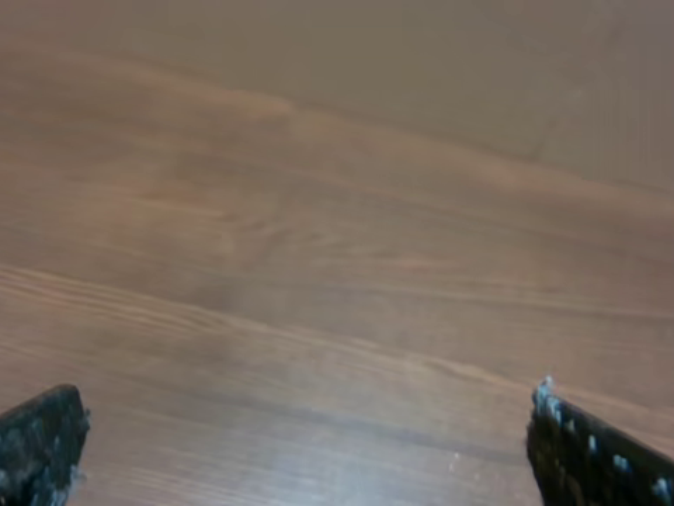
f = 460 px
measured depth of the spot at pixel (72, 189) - 17.5 inches
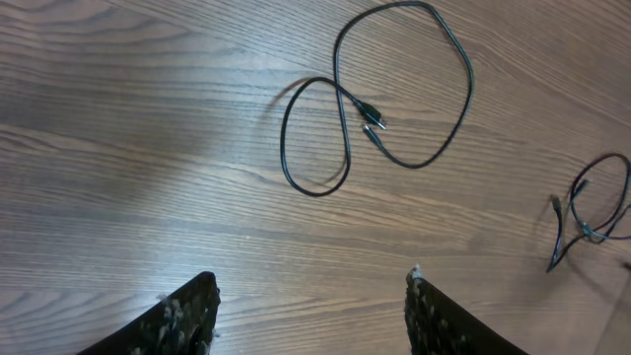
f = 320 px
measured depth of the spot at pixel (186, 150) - 13.1 inches
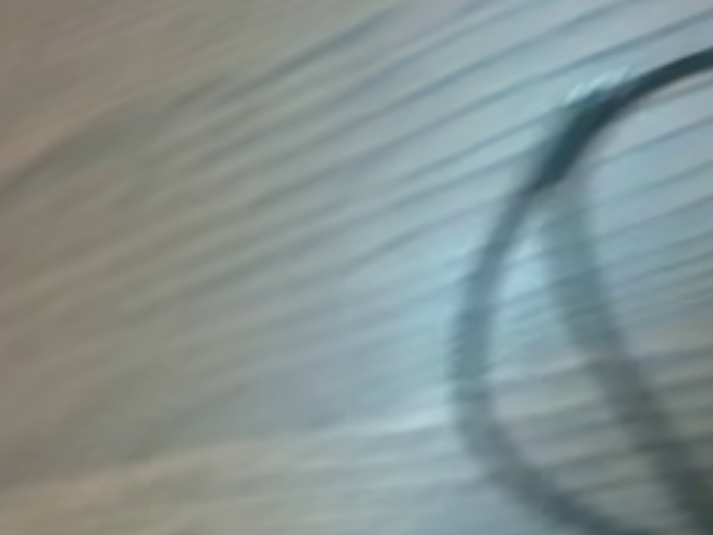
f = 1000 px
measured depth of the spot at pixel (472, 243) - 12.3 inches
